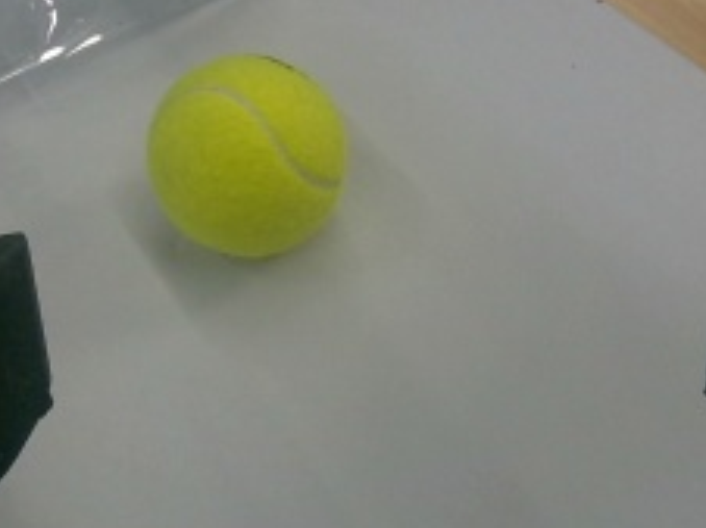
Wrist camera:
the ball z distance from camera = 20.3 cm
